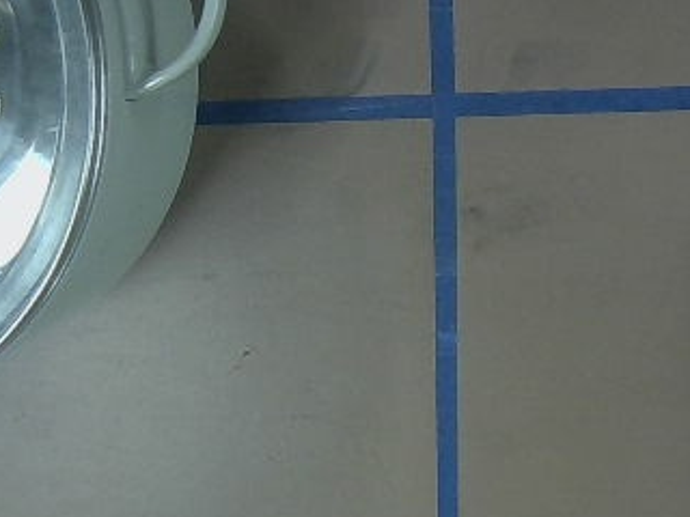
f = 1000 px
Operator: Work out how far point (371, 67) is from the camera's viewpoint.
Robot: Somewhere near 42.9 centimeters.
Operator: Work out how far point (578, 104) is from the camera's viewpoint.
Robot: Somewhere near 42.4 centimeters.
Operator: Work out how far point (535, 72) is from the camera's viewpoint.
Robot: Somewhere near 42.3 centimeters.
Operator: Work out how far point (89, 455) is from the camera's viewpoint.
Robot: Somewhere near 48.1 centimeters.
